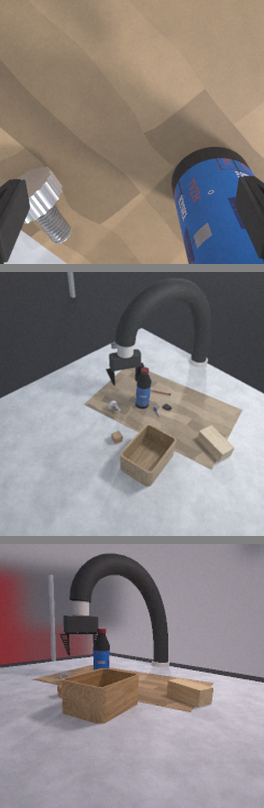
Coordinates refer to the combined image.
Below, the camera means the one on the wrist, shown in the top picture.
1. Which is the more distant of the bolt near (44, 199) and the bottle near (224, 251)?
The bolt
2. What's the 3D distance the bolt near (44, 199) to pixel (112, 167) in mm? A rough figure will do. Don't use digits.
Fifty-two millimetres
3. How far from the camera would you say pixel (46, 181) is in mm? A rough figure will do. Don't use digits.
Two hundred four millimetres
4. Checking: how far is the bottle near (224, 251) from pixel (89, 255) in mm? A rough figure will do. Don't use digits.
One hundred fifty millimetres
